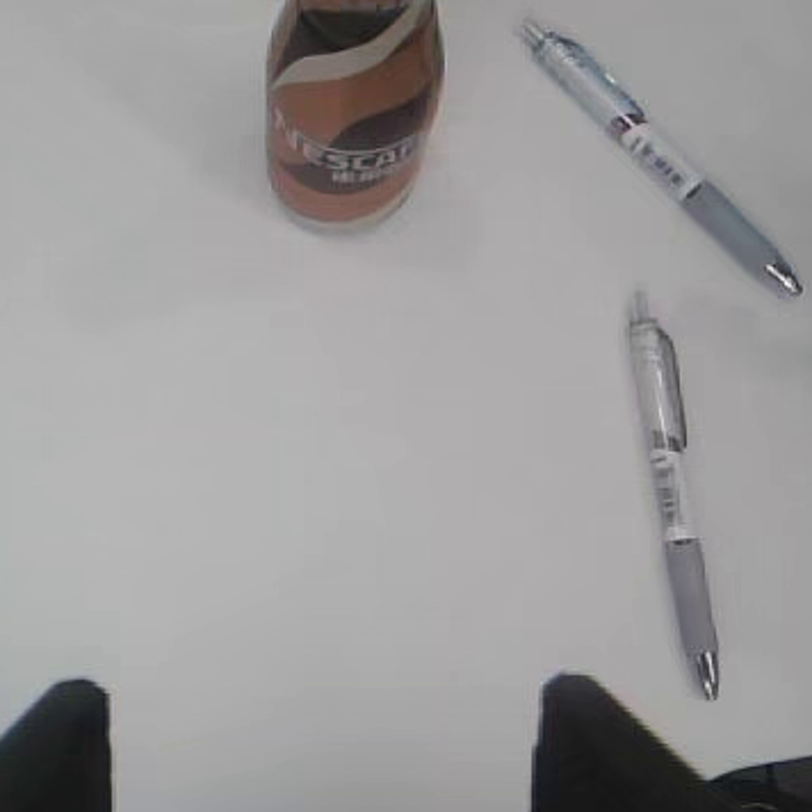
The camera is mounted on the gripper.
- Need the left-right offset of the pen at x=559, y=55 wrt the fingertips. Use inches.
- Right 3.7 inches
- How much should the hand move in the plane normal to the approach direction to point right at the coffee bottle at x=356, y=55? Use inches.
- Right 0.4 inches and up 2.6 inches
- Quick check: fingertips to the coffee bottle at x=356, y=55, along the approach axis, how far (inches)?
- 9.6 inches
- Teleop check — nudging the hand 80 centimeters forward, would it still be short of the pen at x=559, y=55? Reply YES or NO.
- NO
